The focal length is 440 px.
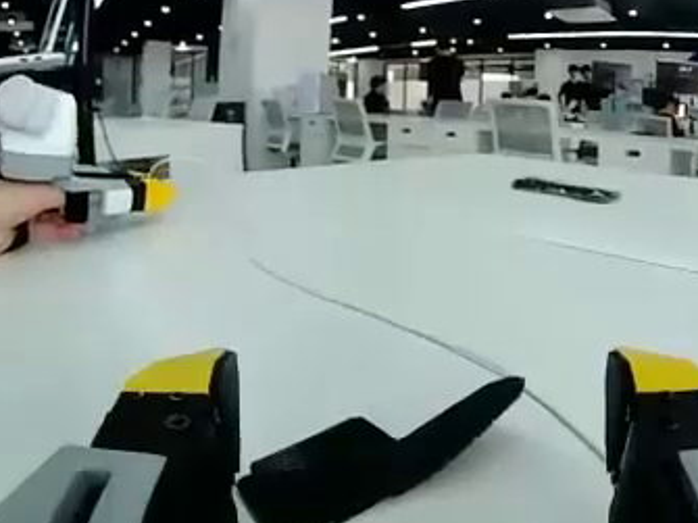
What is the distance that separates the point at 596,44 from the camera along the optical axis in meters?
4.290

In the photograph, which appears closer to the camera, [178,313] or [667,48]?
[178,313]

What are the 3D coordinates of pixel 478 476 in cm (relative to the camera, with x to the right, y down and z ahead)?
(3.6, 6.9, 12.2)

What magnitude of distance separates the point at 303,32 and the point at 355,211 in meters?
4.800

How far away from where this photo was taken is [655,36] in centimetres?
384.2

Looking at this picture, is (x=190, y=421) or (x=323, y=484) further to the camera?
(x=323, y=484)

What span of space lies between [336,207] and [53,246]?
0.297m

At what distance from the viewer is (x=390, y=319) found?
0.753 feet

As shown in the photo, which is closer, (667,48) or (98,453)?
(98,453)

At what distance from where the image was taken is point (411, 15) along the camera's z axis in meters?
4.851

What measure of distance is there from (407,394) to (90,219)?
0.305 m

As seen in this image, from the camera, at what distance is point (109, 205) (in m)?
0.331

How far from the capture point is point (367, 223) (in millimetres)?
414

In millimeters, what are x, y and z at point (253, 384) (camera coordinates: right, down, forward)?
(-40, 51, 174)

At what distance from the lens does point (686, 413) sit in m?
0.067

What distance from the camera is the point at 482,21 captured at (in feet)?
15.373

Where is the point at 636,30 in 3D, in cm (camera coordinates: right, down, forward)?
(345.5, -269.5, 394.6)

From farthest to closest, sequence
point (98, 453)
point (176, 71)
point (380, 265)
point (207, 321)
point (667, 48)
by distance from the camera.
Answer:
point (176, 71)
point (667, 48)
point (380, 265)
point (207, 321)
point (98, 453)

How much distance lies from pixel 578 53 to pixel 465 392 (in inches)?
222.61

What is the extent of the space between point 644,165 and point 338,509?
238.1 centimetres

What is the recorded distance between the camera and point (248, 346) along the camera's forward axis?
0.664ft

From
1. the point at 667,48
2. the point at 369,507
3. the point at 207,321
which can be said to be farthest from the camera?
the point at 667,48

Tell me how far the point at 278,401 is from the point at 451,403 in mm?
65
